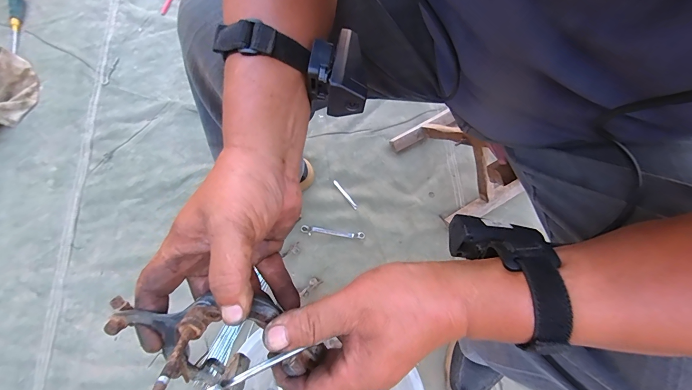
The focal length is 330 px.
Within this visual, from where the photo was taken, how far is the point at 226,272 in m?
0.191

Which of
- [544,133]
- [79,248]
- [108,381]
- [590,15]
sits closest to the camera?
[590,15]

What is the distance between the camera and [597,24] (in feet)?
0.551

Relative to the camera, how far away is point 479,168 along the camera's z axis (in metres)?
0.686

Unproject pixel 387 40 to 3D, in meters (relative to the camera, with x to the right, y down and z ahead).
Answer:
(0.046, -0.170, 0.361)

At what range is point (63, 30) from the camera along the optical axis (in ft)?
2.964

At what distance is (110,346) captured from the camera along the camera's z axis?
25.86 inches

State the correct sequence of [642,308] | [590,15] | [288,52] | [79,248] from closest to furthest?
[590,15] → [642,308] → [288,52] → [79,248]

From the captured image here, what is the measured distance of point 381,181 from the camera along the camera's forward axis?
2.538 ft

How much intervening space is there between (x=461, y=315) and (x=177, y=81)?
2.971 ft

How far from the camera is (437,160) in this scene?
2.613 ft

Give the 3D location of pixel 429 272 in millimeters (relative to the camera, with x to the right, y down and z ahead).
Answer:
(55, 51, 216)

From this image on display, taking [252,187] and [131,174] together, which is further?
[131,174]

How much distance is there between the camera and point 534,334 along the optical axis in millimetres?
203

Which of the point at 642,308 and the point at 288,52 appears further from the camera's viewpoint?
the point at 288,52

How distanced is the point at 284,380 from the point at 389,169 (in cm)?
60.9

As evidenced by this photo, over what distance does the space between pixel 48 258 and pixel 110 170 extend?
0.221 meters

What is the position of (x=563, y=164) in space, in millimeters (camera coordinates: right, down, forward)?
(233, -32, 351)

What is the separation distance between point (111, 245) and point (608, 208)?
2.860 feet

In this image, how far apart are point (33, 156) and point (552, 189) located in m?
1.062

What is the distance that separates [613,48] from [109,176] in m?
0.912

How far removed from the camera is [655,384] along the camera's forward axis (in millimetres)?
243

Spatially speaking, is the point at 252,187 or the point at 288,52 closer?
the point at 252,187
